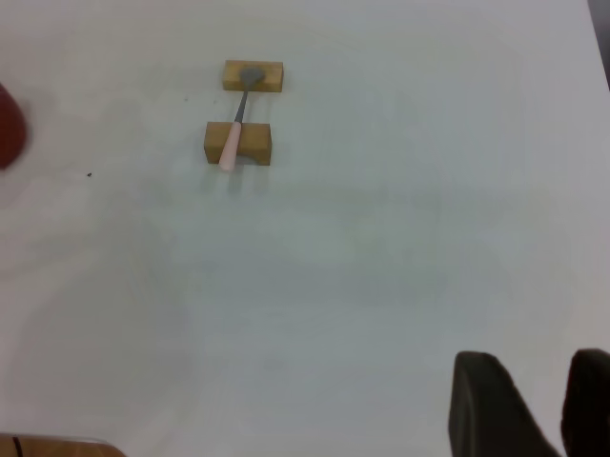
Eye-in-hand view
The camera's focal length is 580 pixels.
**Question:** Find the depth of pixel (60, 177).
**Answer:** 54.8 centimeters

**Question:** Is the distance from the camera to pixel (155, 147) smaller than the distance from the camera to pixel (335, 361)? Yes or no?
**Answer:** no

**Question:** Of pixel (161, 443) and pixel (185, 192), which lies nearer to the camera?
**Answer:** pixel (161, 443)

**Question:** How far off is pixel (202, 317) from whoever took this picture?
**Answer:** 48.5 centimeters

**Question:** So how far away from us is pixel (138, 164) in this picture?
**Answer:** 55.6 centimeters

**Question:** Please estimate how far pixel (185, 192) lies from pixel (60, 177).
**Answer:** 11.8 centimeters

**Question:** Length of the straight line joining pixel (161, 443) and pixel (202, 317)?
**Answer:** 10.2 centimeters

